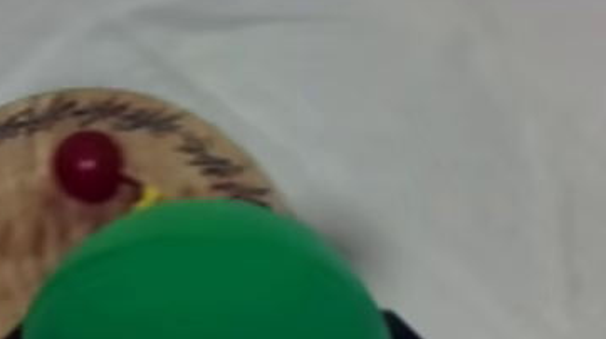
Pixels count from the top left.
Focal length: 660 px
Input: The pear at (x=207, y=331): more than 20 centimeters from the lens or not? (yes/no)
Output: no
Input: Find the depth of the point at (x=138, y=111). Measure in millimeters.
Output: Its depth is about 435 millimeters.
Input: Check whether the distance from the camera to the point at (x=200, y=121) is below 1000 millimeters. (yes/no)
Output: yes
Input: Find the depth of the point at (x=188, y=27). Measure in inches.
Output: Roughly 18 inches.
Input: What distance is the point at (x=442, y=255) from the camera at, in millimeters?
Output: Around 435 millimeters.
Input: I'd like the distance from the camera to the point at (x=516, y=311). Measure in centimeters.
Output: 43 centimeters, roughly.
